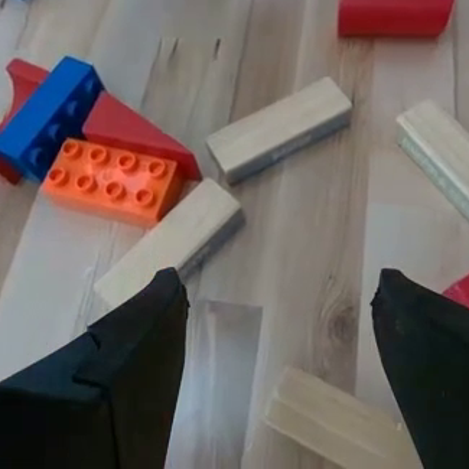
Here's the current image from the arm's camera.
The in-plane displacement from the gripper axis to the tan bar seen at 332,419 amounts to 1.1 inches right and 3.4 inches down.
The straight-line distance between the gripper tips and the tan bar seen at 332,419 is 4.1 inches.
